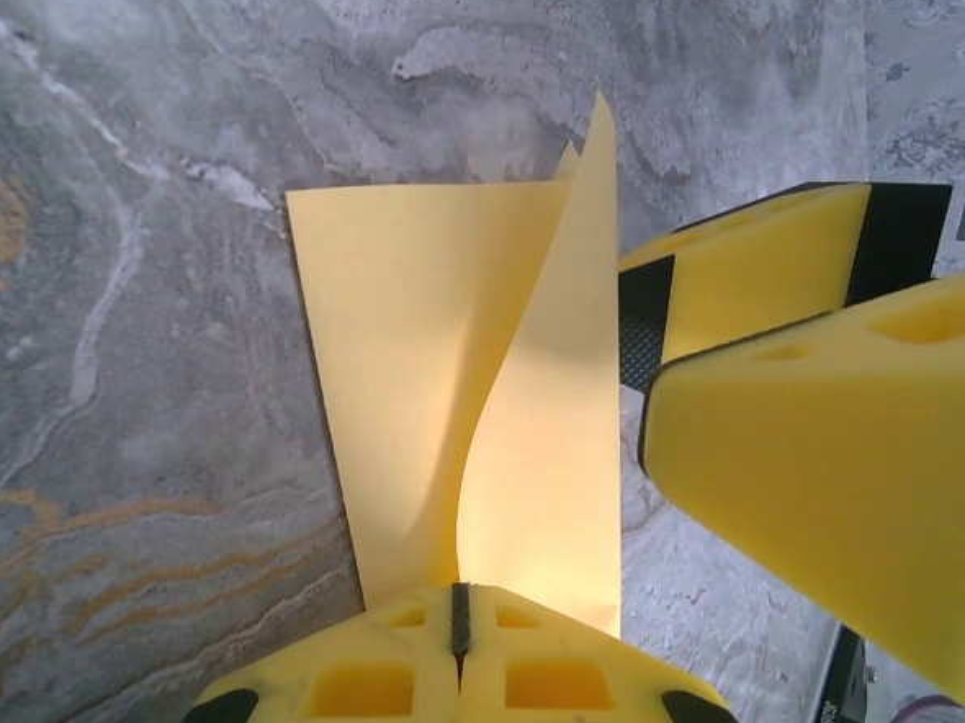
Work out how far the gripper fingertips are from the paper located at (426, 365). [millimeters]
38 mm from the fingertips.
